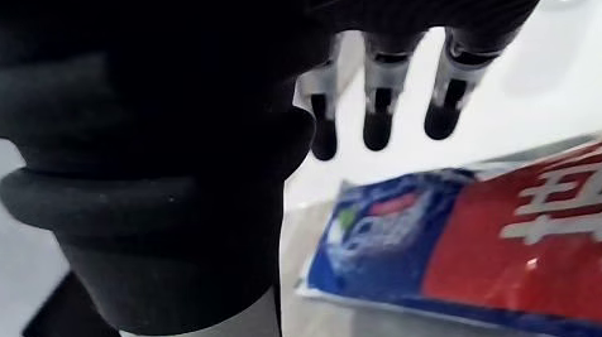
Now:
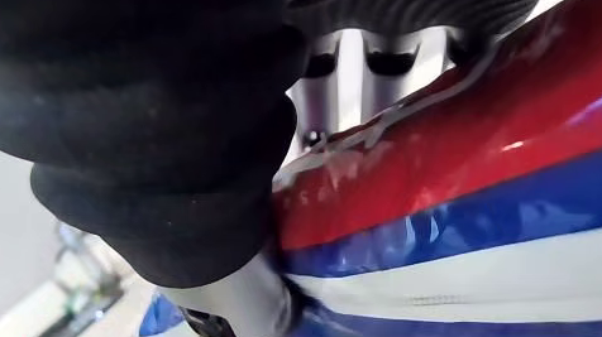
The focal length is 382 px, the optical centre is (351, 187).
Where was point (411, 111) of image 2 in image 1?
moved
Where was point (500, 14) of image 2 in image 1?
on the gripper
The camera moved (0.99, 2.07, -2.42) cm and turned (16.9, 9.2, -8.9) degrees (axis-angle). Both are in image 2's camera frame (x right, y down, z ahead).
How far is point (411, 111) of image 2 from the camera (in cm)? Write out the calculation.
In image 1: it moved, so can't triangulate
Depth ≈ 8.2 cm
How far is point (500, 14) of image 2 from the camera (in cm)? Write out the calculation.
In image 1: it moves with the camera, so can't triangulate
Depth ≈ 8.6 cm
